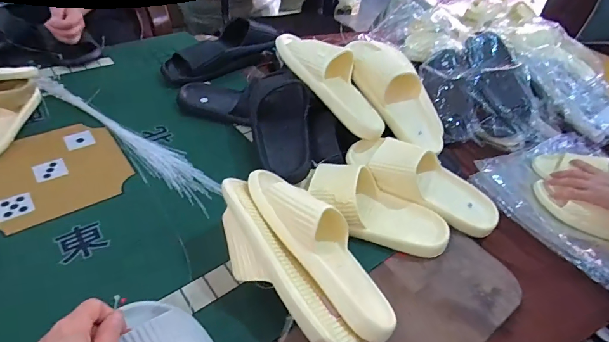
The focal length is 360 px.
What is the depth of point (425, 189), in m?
0.532
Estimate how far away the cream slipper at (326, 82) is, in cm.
62.5
